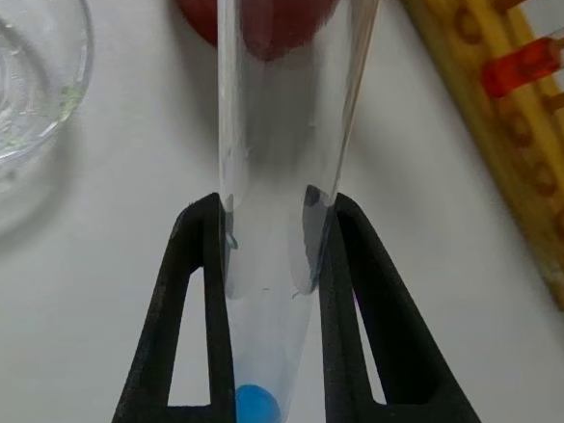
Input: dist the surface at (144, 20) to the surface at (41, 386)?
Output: It's about 0.149 m.
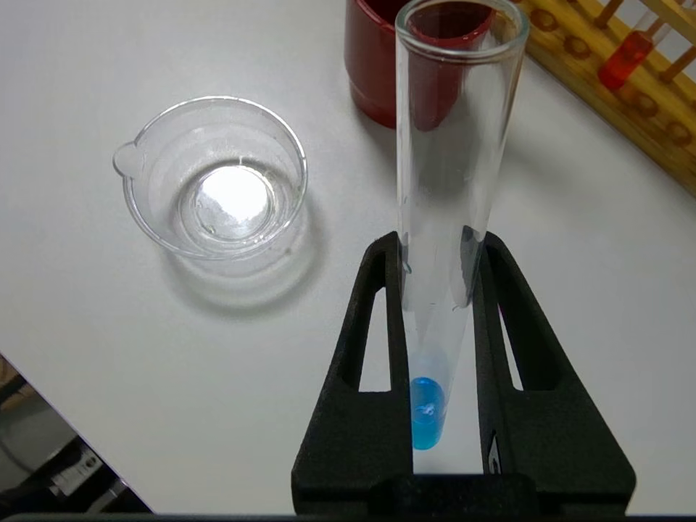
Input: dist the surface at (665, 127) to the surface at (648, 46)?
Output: It's about 0.058 m.
